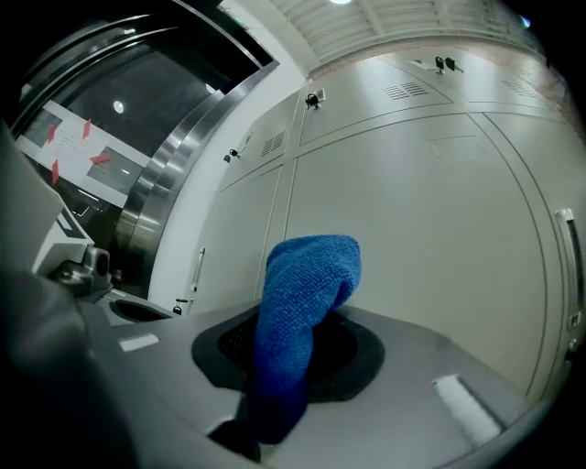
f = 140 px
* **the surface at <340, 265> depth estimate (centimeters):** 7.0
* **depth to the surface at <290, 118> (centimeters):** 30.5
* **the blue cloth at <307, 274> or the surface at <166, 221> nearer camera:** blue cloth at <307, 274>
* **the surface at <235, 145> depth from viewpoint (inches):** 20.1
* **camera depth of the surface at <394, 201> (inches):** 4.2
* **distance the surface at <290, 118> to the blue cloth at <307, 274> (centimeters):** 40.0
